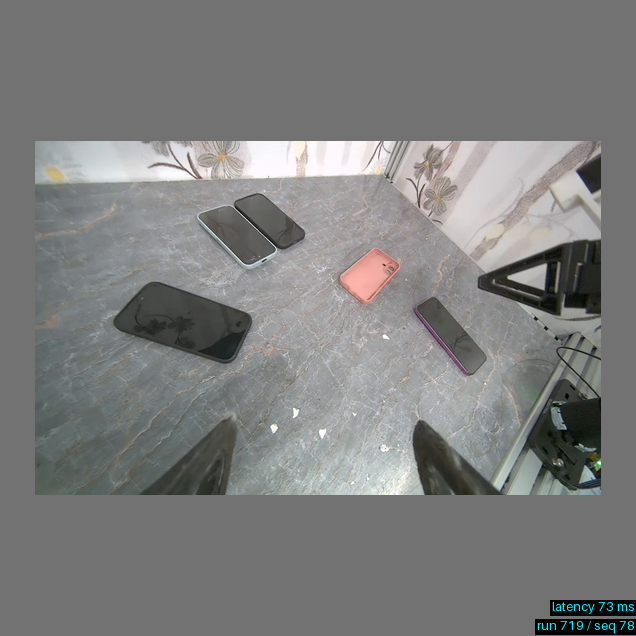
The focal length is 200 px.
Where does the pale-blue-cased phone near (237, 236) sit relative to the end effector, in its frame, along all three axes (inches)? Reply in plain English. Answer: 6.1 inches left, 1.9 inches up and 12.9 inches forward, gripper frame.
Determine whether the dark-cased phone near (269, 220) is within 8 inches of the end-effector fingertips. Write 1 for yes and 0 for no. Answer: 0
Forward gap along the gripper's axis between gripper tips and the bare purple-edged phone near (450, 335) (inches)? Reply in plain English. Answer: Roughly 10.1 inches ahead of the tips.
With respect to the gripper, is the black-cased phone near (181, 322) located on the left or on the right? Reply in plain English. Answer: The answer is left.
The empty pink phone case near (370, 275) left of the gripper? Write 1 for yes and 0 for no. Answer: 0
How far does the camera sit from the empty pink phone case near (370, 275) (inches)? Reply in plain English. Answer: The empty pink phone case near (370, 275) sits about 16.3 inches away.
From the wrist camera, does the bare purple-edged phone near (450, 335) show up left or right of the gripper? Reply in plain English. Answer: The bare purple-edged phone near (450, 335)? right.
